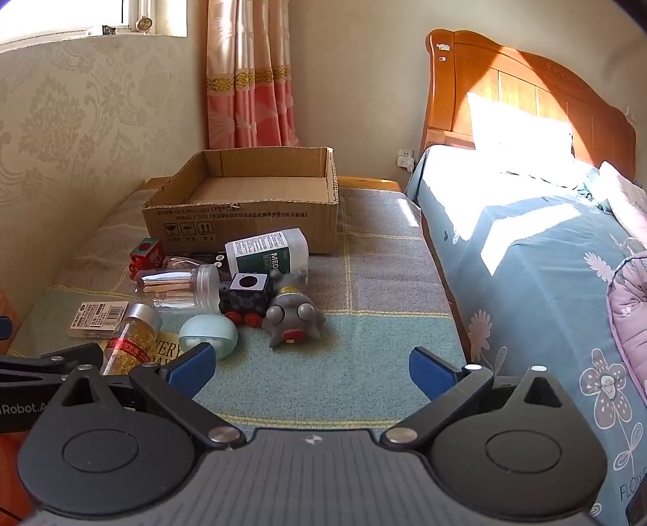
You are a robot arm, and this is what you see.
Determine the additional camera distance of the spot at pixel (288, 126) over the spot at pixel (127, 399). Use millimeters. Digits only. 1164
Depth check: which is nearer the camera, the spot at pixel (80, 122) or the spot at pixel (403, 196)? spot at pixel (80, 122)
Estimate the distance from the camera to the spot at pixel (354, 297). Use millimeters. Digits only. 344
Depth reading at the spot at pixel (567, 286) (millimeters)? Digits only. 525
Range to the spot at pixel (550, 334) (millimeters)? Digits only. 474
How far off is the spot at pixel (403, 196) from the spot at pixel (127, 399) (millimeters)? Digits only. 572
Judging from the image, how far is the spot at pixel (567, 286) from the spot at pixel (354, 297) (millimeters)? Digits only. 584
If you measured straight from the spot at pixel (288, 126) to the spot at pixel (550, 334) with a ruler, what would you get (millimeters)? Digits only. 1259
